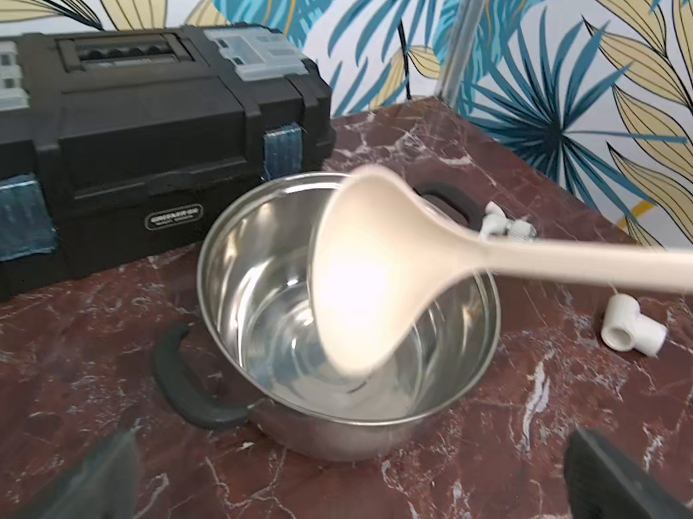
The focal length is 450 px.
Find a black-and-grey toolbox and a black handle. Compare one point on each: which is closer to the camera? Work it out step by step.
Black-and-grey toolbox: at (65, 154), depth ≈ 38.5 cm
Black handle: at (189, 401), depth ≈ 27.6 cm
Depths: 27.6 < 38.5
Closer to the camera: black handle
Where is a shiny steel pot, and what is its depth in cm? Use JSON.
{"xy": [251, 259], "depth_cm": 44.7}
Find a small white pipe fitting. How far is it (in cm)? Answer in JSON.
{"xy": [632, 332], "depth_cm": 50.9}
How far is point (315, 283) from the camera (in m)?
0.186
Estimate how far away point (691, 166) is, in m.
0.672
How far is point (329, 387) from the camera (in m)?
0.434
